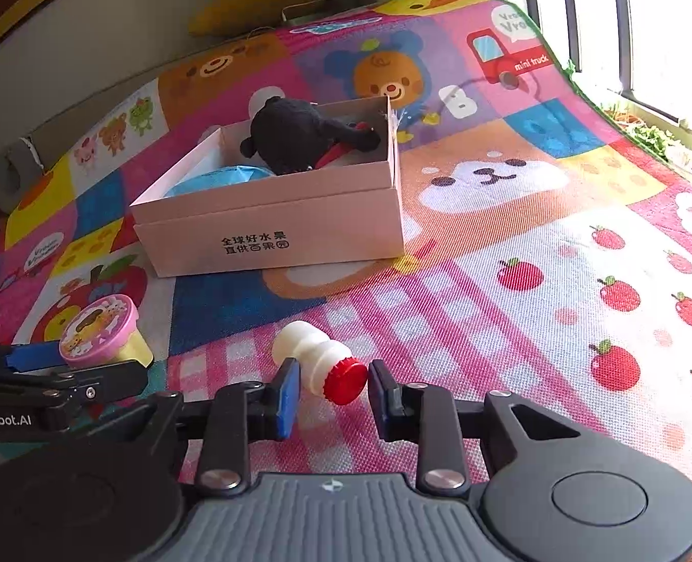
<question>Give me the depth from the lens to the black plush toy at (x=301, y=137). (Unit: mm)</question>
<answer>Approx. 315 mm</answer>
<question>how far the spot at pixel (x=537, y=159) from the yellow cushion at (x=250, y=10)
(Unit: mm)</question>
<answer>Approx. 913 mm</answer>
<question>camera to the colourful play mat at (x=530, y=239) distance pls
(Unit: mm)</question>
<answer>Approx. 243 mm</answer>
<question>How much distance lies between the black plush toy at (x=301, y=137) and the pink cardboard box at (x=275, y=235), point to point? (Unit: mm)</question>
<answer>Approx. 115 mm</answer>
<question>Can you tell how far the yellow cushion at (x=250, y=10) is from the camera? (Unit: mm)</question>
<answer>Approx. 831 mm</answer>
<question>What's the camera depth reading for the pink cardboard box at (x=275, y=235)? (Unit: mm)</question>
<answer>Approx. 250 mm</answer>
